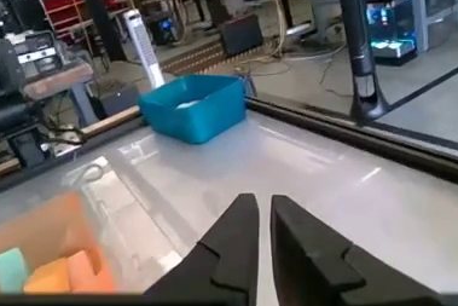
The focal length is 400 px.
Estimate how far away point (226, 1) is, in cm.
452.8
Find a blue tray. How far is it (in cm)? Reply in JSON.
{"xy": [192, 108], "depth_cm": 58.9}
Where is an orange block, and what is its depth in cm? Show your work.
Position in the image: (50, 278)
Endpoints: (30, 276), (67, 275)
Apparent size = √((67 - 30)² + (276 - 275)²) = 37 px
Physical size ≈ 3.4 cm
Depth = focal length · physical size / apparent size = 400 · 3.4 / 37 = 36.8 cm
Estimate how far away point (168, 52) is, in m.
4.592
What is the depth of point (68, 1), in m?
4.061
